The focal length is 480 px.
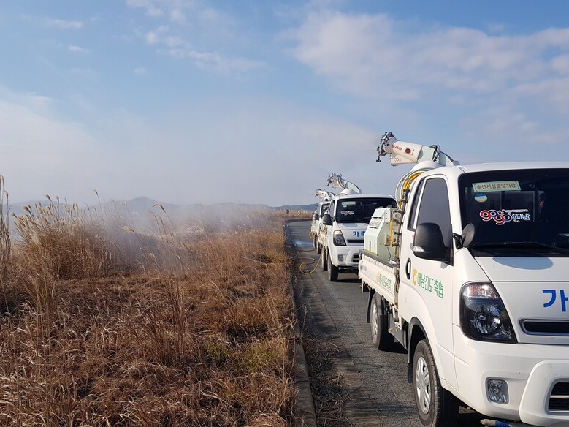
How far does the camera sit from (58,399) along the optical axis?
12.1 ft

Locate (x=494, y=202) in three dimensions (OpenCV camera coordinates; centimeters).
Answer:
(162, -8, 377)

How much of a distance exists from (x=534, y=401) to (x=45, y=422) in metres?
3.20

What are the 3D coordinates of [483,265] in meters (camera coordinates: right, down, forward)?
(1.28, 0.33, 3.16)

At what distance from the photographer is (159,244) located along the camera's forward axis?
10.6m

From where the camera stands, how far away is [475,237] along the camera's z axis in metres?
3.52

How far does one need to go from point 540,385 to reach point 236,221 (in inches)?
957

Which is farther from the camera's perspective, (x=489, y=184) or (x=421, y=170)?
(x=421, y=170)

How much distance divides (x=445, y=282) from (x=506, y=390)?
31.1 inches

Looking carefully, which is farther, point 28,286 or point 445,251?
point 28,286

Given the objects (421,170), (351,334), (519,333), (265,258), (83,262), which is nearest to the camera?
(519,333)

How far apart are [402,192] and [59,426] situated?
4352 millimetres

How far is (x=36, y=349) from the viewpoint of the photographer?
4146 millimetres

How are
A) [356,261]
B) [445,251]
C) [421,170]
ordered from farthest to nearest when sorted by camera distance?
[356,261] > [421,170] > [445,251]

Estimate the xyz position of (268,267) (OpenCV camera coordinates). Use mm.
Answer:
(-396, 1313, 11743)

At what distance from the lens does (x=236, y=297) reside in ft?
25.1

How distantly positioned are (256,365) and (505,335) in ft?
8.13

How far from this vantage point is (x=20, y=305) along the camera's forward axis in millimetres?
6058

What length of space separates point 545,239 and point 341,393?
2356 mm

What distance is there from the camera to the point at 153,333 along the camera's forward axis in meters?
4.85

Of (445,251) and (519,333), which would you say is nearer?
(519,333)

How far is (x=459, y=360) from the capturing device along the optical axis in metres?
3.07

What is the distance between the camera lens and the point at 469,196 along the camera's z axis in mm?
3778
